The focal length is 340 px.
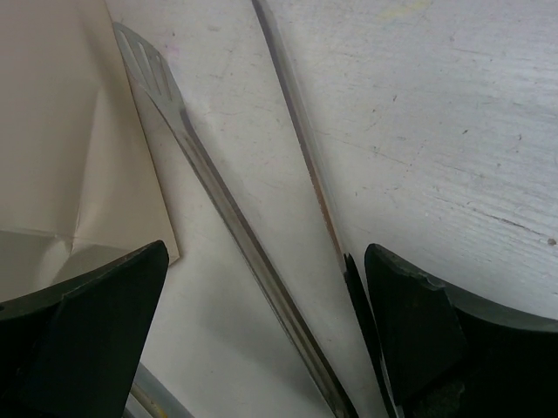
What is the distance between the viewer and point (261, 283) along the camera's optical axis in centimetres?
17.6

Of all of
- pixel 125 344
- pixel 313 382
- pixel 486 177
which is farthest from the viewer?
pixel 313 382

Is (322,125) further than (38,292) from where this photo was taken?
Yes

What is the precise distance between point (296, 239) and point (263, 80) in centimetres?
9.4

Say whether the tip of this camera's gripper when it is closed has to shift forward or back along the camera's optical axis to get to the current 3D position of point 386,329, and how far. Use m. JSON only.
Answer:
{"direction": "back", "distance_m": 0.026}

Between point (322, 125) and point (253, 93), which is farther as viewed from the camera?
point (253, 93)

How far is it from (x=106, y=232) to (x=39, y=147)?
0.152 feet

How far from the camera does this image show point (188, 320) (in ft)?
0.64

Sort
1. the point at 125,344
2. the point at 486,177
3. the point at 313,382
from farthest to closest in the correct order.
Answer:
the point at 313,382
the point at 486,177
the point at 125,344

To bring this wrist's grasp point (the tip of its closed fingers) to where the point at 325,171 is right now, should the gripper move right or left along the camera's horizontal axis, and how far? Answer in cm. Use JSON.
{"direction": "right", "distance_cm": 2.9}

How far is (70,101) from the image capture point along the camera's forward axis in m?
0.16

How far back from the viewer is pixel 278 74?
0.623 ft

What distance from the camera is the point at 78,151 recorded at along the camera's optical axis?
0.530 feet

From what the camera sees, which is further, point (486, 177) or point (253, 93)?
point (253, 93)

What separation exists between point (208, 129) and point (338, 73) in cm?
8.4

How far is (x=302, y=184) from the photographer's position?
0.17 m

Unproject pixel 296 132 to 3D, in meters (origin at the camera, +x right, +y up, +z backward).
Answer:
(0.009, 0.043, -0.179)

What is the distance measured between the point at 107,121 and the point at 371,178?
0.14 meters

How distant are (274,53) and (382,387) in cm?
17.8

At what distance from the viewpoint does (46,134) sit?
15.1 centimetres

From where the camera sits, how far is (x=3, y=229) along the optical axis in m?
0.13

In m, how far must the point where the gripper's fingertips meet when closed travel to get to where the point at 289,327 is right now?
0.04

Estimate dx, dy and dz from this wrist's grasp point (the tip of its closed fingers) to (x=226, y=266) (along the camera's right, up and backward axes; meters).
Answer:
(-0.023, -0.012, -0.038)

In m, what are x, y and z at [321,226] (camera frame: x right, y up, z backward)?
(0.020, -0.006, -0.165)

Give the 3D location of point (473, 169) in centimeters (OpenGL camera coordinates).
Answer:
(7.9, 1.8, -13.7)

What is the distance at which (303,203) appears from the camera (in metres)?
0.17

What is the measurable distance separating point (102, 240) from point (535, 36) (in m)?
0.20
